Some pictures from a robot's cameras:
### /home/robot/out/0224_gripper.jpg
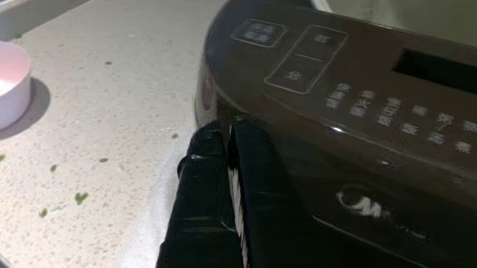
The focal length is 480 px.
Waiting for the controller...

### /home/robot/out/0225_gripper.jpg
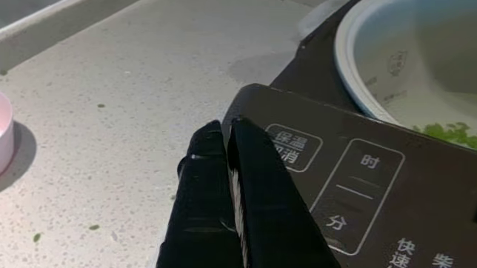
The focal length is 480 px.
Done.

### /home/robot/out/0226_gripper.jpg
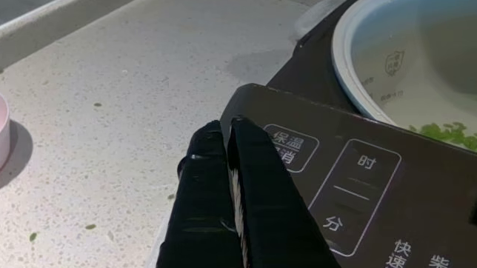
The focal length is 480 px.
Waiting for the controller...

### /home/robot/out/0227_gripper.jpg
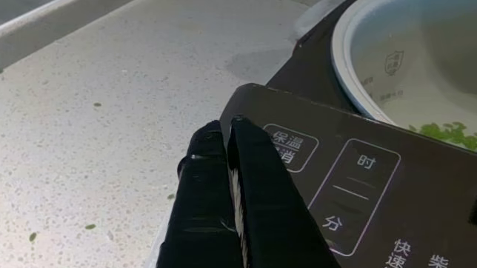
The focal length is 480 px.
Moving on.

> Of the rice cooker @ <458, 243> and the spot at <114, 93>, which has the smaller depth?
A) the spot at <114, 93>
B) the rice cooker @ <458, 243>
B) the rice cooker @ <458, 243>
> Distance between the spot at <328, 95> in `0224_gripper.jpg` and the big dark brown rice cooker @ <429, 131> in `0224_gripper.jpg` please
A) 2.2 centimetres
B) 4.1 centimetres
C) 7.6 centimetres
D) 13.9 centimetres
B) 4.1 centimetres
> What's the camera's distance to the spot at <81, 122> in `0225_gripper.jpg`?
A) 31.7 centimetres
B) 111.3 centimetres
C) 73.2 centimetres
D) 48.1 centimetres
D) 48.1 centimetres
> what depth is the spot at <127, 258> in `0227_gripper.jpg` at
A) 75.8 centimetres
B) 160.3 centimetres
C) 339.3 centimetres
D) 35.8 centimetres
D) 35.8 centimetres
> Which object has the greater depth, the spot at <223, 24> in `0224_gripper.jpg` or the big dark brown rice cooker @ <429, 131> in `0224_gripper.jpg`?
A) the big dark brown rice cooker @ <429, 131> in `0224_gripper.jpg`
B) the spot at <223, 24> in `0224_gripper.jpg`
B) the spot at <223, 24> in `0224_gripper.jpg`
